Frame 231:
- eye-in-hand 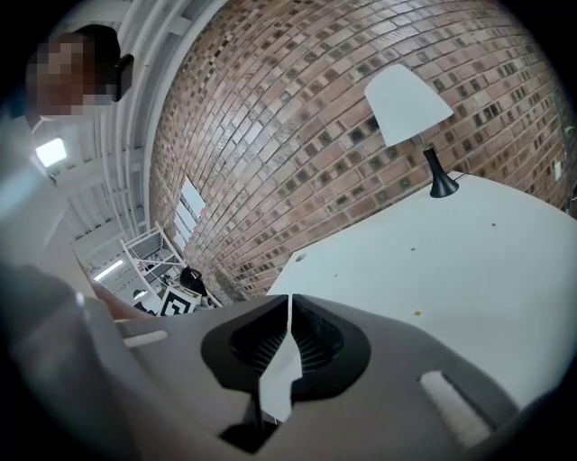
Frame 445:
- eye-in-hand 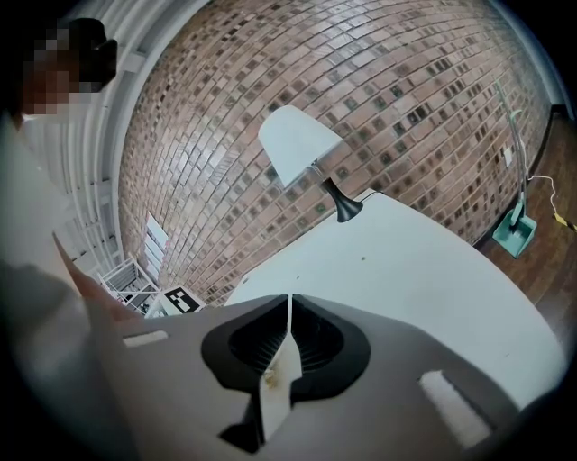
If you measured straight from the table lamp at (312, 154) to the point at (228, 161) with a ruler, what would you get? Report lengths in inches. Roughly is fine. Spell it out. seventeen inches
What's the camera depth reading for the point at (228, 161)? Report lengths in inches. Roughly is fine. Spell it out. twenty-two inches
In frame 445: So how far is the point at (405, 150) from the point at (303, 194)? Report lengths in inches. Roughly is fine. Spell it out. seventeen inches
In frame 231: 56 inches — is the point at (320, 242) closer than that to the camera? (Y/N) Y
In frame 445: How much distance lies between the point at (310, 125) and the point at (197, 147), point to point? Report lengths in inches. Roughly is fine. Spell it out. twenty-three inches
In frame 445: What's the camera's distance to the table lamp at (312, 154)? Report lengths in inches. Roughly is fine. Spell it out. eleven inches
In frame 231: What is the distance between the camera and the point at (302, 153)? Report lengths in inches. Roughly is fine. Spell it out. twenty inches
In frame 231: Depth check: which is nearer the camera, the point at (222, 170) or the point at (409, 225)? the point at (409, 225)
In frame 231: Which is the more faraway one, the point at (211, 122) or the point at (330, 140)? the point at (211, 122)
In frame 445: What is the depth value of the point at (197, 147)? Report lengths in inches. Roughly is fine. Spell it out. twenty-one inches
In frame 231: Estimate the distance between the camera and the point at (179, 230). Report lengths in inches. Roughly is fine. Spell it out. fifty-two inches
